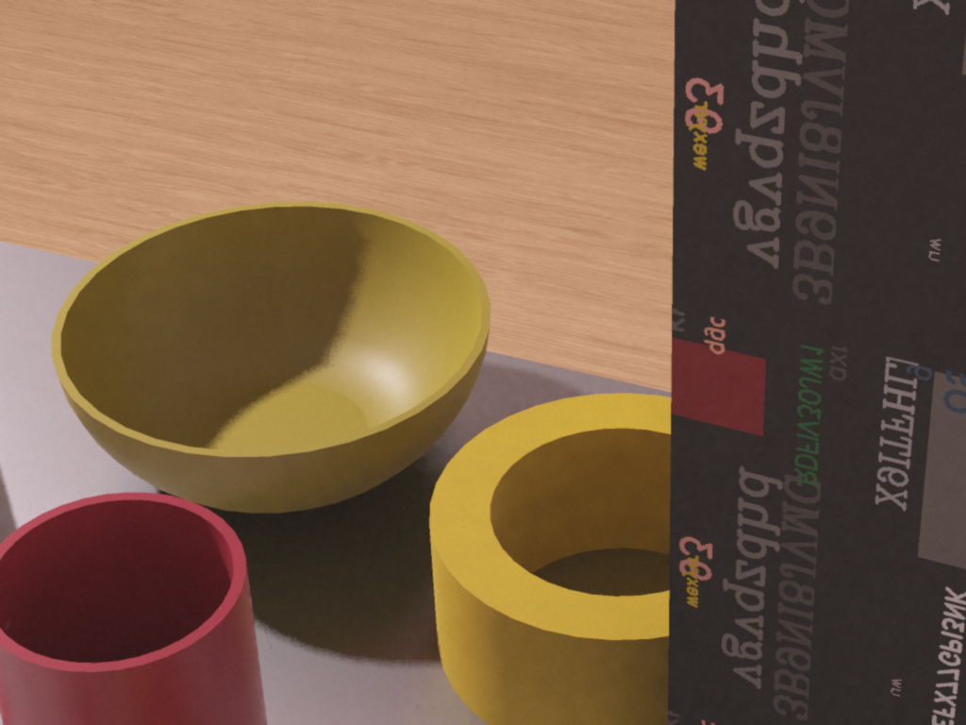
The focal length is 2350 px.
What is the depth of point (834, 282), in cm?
50.0
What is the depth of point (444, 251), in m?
0.794
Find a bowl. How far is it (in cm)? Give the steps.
Location: (274, 352)
Opposite edges: (52, 357), (484, 357)
Apparent size = 484 - 52 = 432 px
Real size ~ 13.8 cm
Distance from the camera = focal length * real size / apparent size = 2350 * 13.8 / 432 = 75.1 cm
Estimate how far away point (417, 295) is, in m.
0.809
